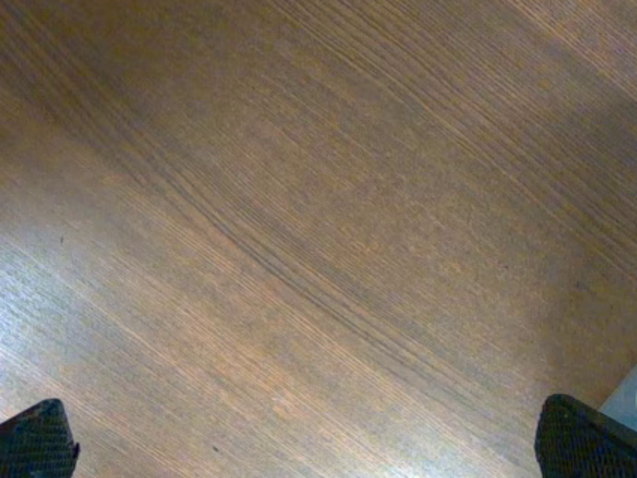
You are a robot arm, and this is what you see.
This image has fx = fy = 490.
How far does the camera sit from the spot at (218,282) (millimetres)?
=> 377 millimeters
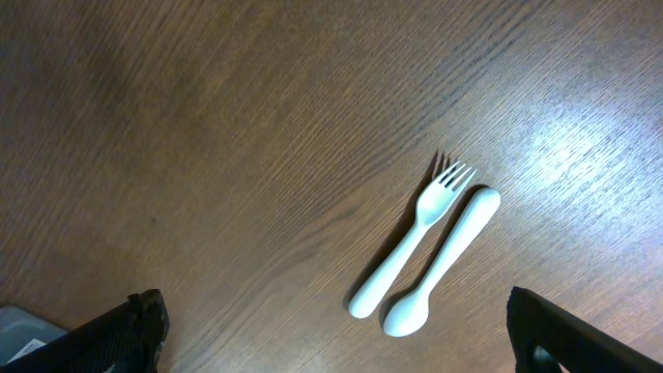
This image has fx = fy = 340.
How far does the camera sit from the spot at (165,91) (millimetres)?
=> 233 millimeters
